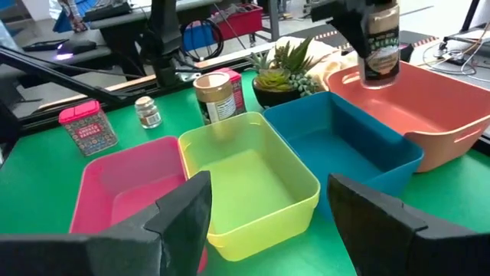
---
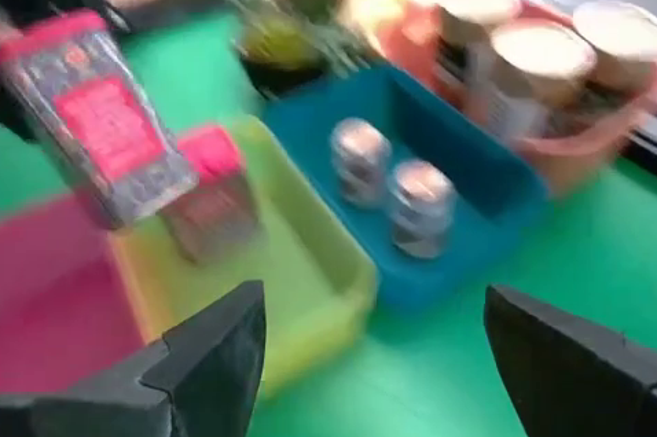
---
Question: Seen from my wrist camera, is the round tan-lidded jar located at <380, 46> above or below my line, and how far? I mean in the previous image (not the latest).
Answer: Up: 5.5 cm.

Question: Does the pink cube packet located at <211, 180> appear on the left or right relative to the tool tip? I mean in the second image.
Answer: Left.

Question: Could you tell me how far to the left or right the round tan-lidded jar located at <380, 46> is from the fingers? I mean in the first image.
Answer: Right: 17.8 cm.

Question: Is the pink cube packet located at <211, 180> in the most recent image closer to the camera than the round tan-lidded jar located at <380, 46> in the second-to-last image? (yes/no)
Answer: Yes.

